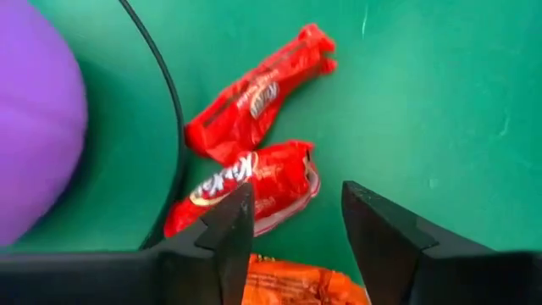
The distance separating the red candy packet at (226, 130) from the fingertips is 47mm.
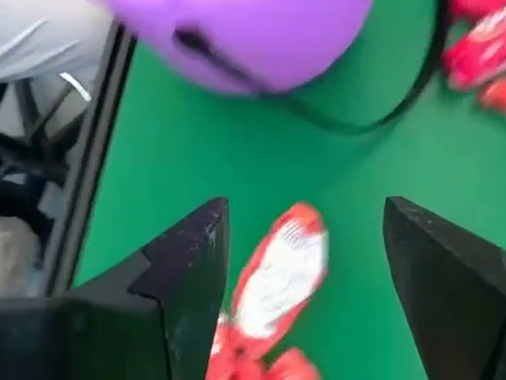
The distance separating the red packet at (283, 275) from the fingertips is 131mm.
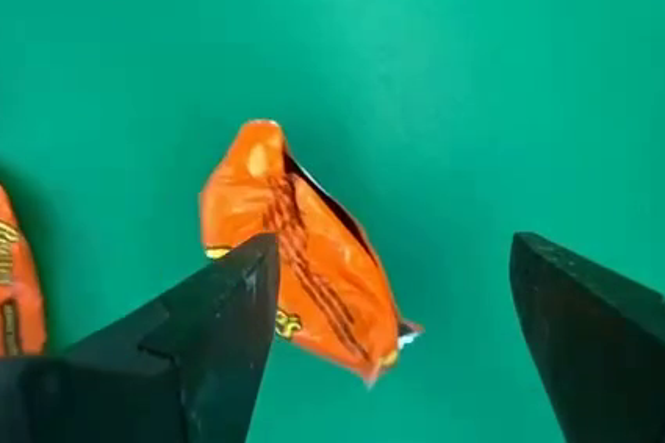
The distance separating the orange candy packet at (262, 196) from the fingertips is 40mm.
